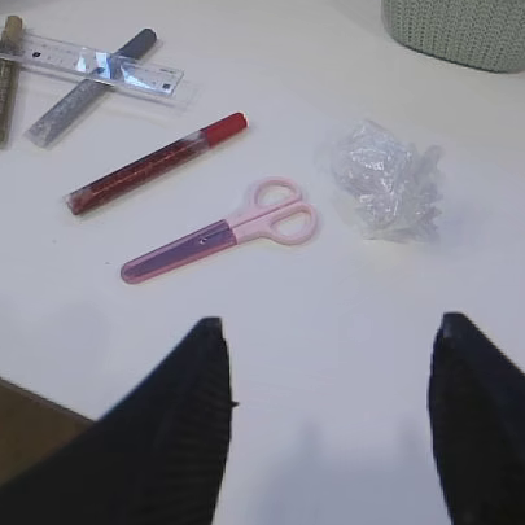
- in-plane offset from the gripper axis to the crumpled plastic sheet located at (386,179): 4.2 cm to the right and 8.0 cm down
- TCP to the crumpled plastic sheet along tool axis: 26.7 cm
